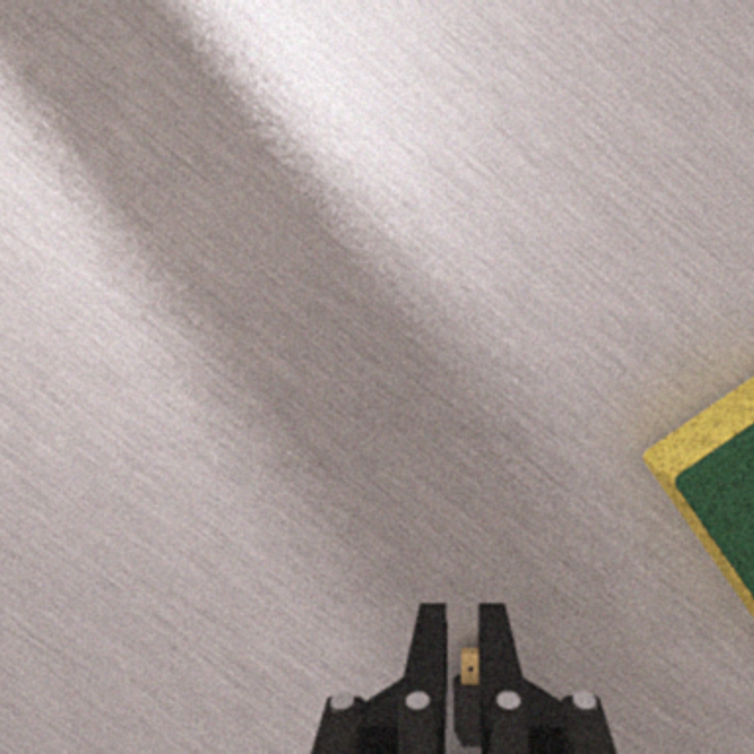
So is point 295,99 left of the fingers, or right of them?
Left.
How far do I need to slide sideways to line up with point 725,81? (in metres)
Right: 0.089 m.
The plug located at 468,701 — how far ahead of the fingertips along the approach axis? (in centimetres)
Approx. 4.8 cm.
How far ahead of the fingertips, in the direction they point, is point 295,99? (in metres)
Approx. 0.087 m.
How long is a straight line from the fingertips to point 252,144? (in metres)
Approx. 0.172 m.
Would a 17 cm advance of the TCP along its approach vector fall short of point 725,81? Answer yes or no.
No.
